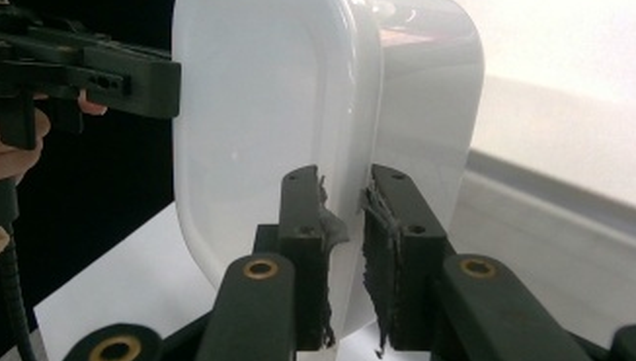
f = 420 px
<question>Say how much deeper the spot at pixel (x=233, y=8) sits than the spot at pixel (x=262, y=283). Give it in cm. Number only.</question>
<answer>8</answer>
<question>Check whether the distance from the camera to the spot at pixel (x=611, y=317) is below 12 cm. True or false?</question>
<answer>false</answer>
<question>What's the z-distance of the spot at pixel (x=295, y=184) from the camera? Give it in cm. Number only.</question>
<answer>10</answer>
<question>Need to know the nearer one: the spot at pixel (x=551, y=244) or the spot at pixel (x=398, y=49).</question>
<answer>spot at pixel (x=398, y=49)</answer>
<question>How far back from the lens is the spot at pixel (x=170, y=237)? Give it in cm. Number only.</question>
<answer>52</answer>
